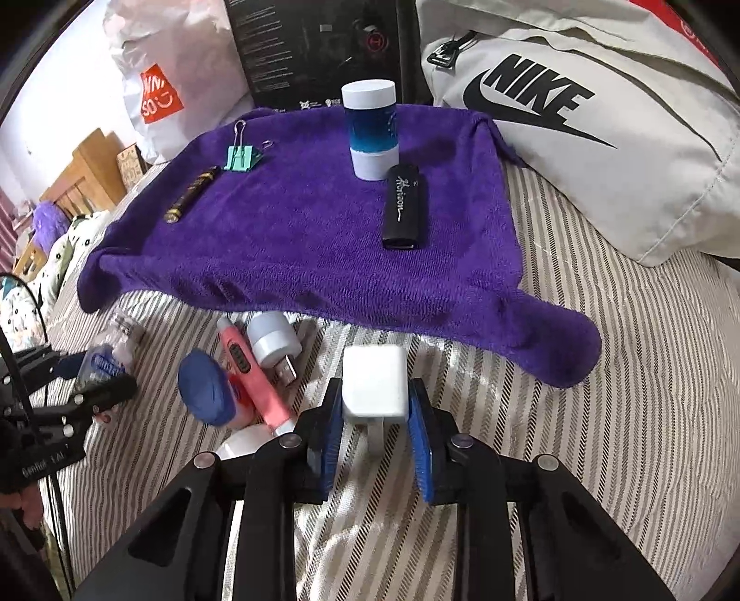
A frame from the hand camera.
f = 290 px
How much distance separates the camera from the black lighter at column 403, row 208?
6 inches
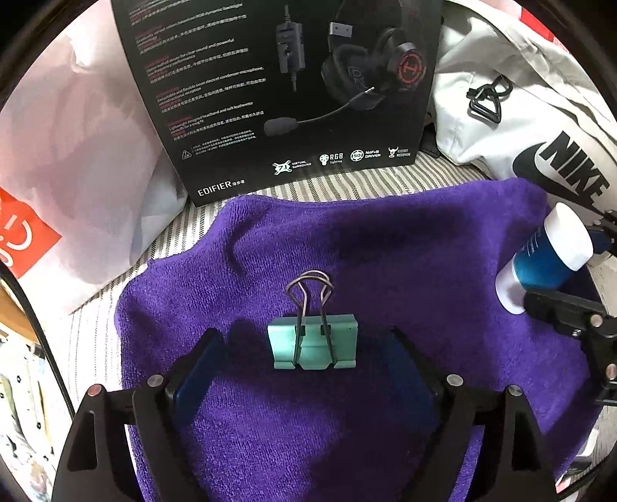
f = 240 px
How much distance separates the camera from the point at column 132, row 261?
6 inches
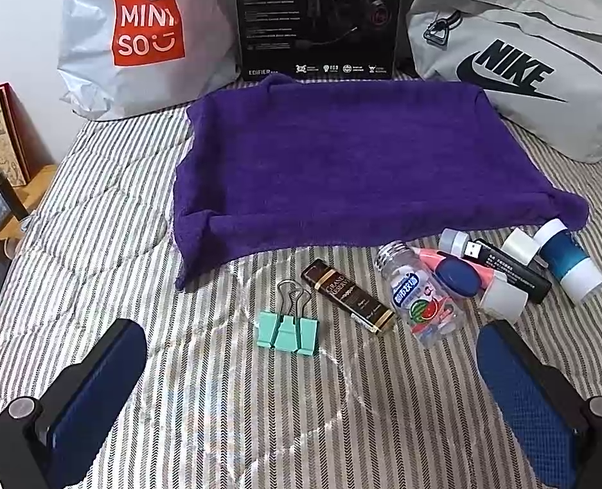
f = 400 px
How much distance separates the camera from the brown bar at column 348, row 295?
11 inches
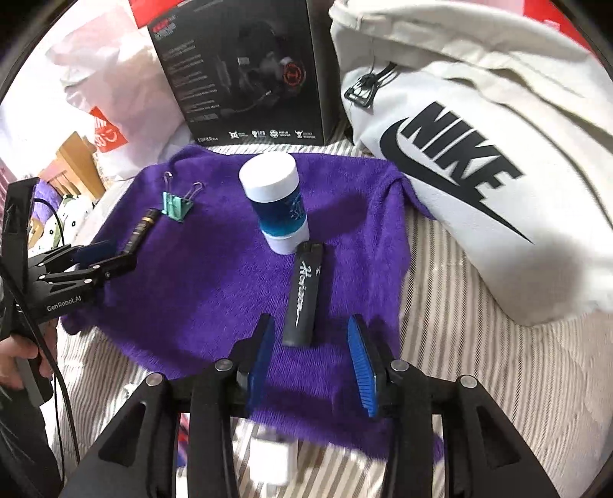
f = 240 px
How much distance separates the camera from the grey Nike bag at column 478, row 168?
4 inches
